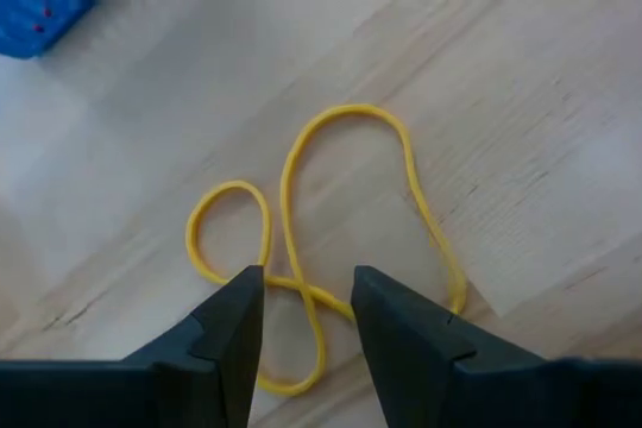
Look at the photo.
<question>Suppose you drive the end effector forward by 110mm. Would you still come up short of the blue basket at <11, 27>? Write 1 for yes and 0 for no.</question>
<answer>0</answer>
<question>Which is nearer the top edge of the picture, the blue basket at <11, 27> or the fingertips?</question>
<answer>The blue basket at <11, 27>.</answer>
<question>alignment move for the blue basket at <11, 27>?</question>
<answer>Left by 102mm, up by 72mm.</answer>
